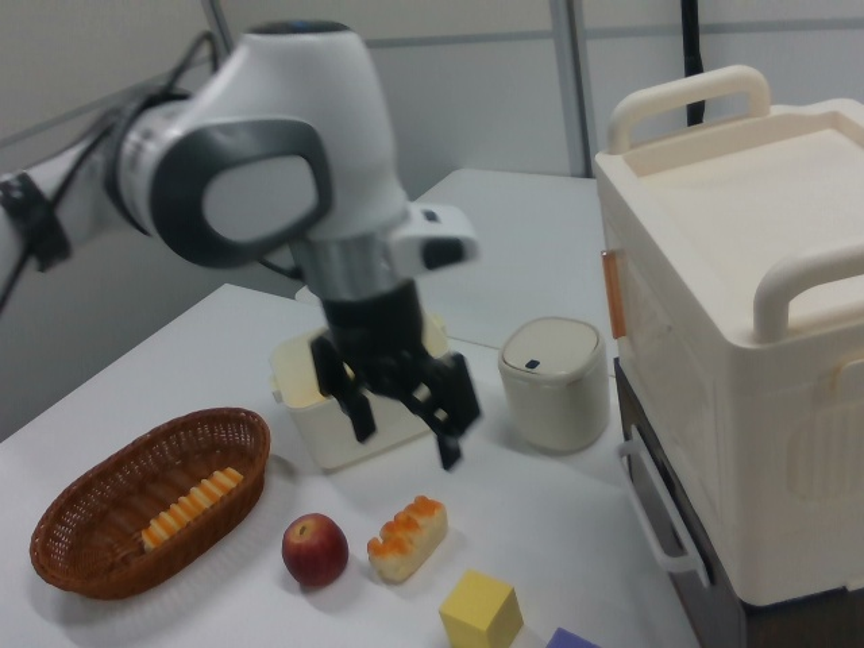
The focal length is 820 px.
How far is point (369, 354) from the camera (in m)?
0.60
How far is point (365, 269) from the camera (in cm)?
56.0
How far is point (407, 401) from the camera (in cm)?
63.1
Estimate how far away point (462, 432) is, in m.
0.62
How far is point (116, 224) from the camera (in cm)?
57.4
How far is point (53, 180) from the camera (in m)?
0.54
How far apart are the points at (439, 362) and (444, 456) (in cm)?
8.6
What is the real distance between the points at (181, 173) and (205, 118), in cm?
3.9
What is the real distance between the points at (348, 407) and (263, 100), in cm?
28.7
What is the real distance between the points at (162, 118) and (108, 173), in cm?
6.5
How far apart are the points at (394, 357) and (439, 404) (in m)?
0.06
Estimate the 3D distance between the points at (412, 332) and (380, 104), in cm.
16.8
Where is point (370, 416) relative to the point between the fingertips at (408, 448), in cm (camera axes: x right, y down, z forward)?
-3.3, -2.5, 2.1
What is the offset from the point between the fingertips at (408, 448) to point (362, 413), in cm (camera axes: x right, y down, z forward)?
-4.0, -2.8, 1.1
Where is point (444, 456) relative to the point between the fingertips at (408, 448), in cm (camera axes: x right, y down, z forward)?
3.0, 0.0, -4.3
